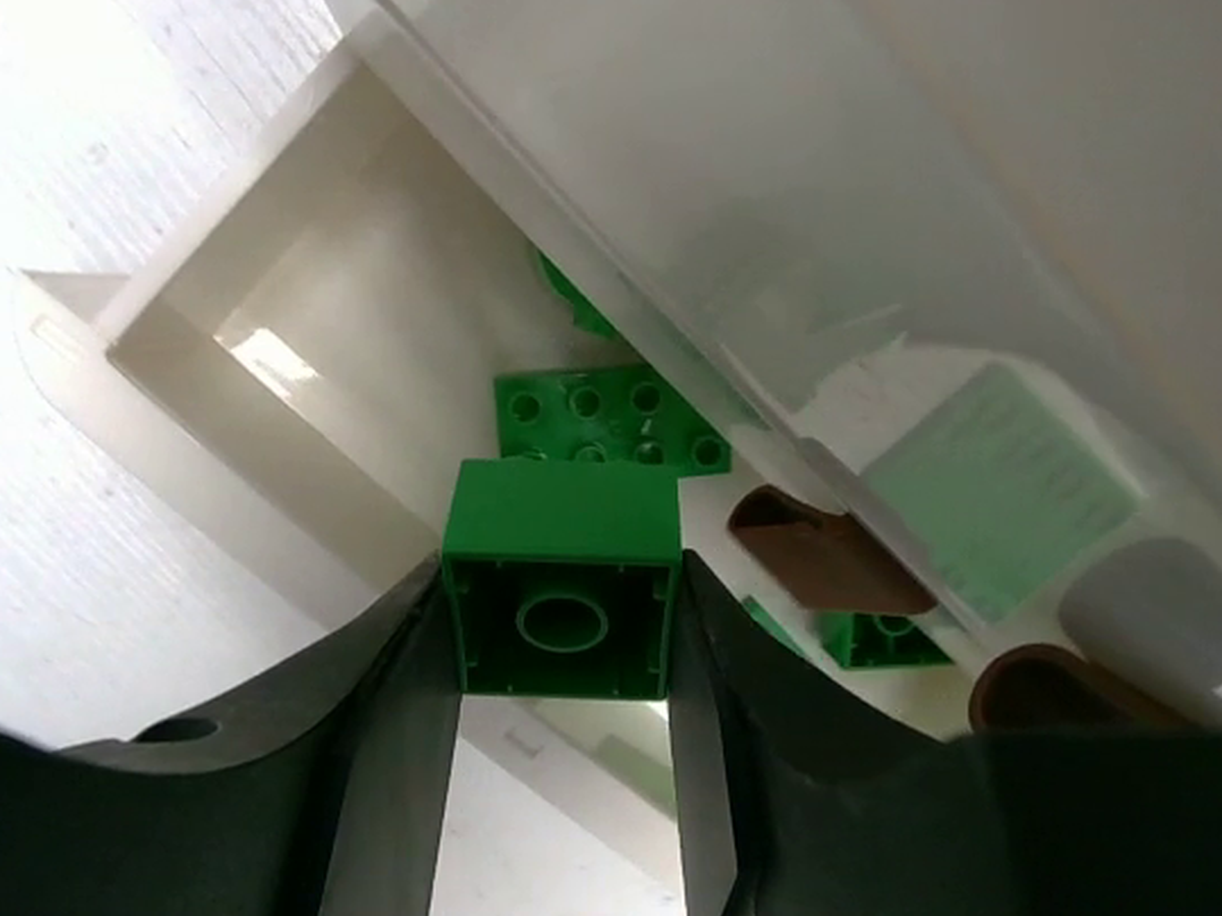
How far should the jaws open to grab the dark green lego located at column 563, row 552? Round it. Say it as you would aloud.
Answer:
Three centimetres.
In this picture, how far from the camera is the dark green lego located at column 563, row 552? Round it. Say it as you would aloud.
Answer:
Thirteen centimetres.
